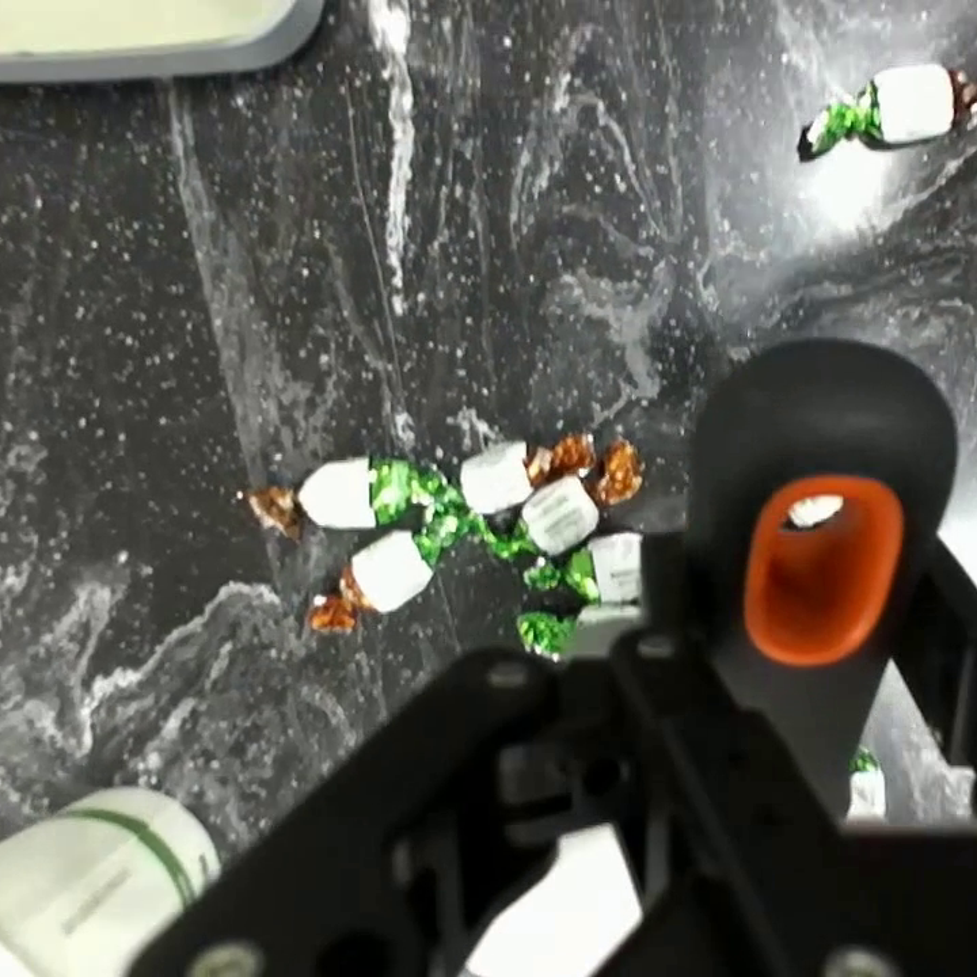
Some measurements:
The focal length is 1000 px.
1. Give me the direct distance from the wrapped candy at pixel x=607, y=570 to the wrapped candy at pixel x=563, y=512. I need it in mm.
approximately 23 millimetres
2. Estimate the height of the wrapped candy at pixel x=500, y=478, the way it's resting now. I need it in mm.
approximately 16 millimetres
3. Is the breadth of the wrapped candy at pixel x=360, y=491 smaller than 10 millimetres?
no
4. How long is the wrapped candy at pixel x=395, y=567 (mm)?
approximately 51 millimetres
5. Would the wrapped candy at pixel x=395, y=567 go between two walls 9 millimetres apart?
no
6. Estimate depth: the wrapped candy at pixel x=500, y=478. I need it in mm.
approximately 309 millimetres
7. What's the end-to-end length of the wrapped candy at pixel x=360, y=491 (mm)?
approximately 39 millimetres
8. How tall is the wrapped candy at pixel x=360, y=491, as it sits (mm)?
approximately 16 millimetres
